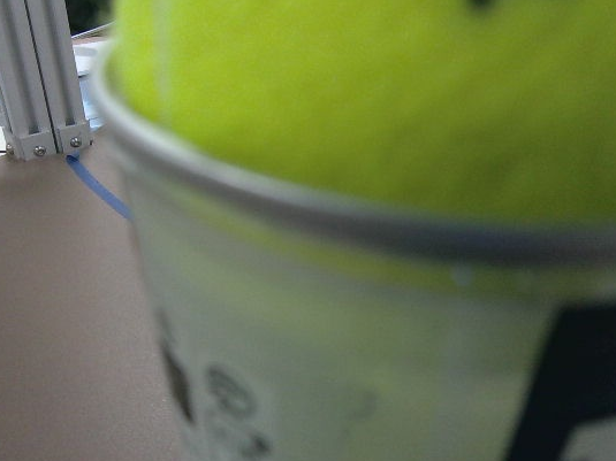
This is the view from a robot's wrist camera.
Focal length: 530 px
Operator: Give the 3D distance separating pixel <351, 274> and pixel <166, 268>. Answer in millimetres. Digits only.
Robot: 43
Operator: Give the 3D distance separating pixel <138, 82> and pixel <175, 33>. Answer in millimetres. Digits only.
Robot: 17
Operator: Give the 3D distance separating pixel <198, 343> and pixel <362, 52>. Answer in millimetres. Digits only.
Robot: 62
